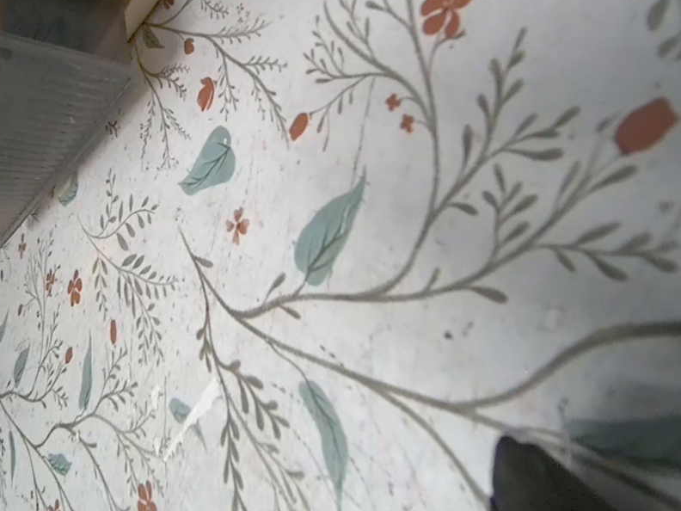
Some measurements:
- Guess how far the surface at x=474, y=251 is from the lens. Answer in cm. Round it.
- It's 13 centimetres away.
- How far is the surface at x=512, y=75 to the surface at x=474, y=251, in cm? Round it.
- It's about 3 centimetres.
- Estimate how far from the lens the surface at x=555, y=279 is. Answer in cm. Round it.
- Around 12 centimetres.
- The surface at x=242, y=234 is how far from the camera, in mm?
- About 181 millimetres from the camera.
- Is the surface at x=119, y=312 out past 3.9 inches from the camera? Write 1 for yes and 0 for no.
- 1
